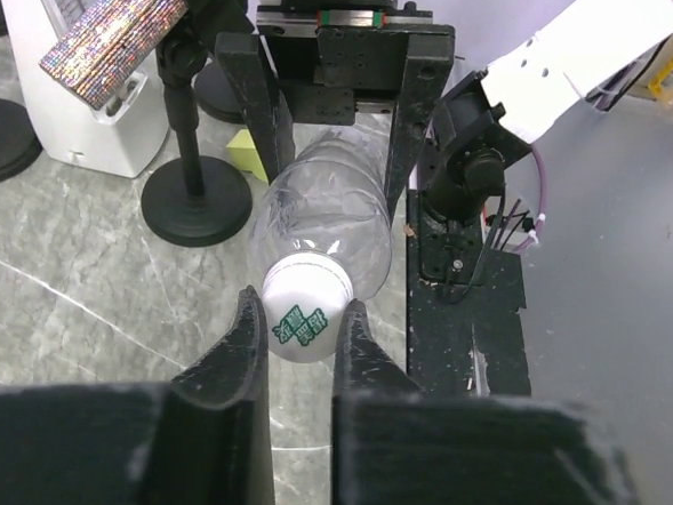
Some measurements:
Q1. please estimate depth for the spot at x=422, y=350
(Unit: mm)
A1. 415 mm

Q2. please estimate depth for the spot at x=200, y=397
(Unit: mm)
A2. 71 mm

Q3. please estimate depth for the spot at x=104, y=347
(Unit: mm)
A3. 372 mm

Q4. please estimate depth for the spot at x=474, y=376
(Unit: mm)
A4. 408 mm

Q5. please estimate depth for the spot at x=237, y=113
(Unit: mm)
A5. 522 mm

